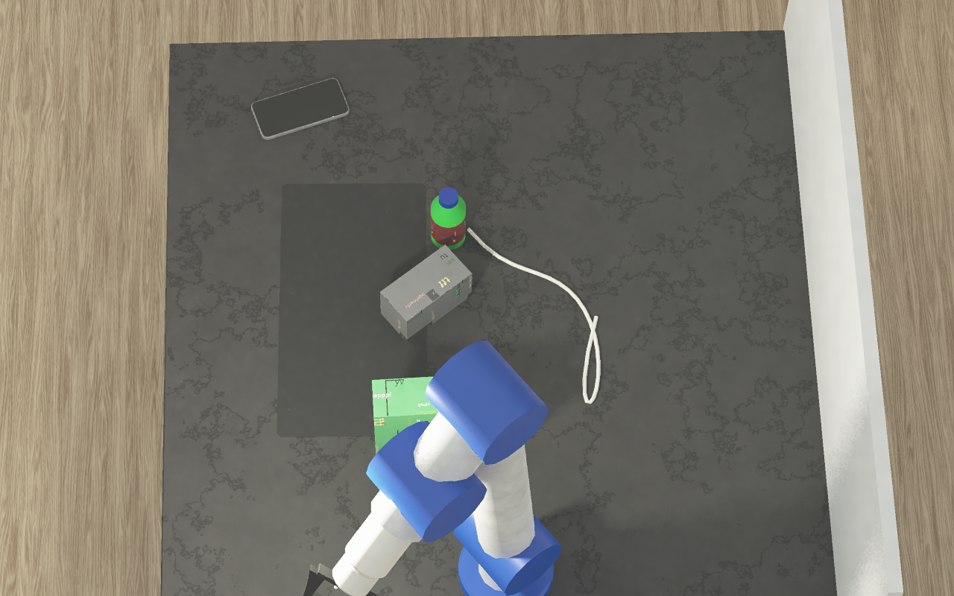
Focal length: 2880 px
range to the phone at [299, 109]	4.55 m.
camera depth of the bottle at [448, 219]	4.37 m.
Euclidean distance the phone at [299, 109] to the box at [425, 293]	0.42 m.
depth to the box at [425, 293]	4.33 m.
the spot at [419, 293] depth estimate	4.33 m.
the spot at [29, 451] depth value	5.03 m.
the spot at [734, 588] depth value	4.21 m.
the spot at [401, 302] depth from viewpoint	4.33 m.
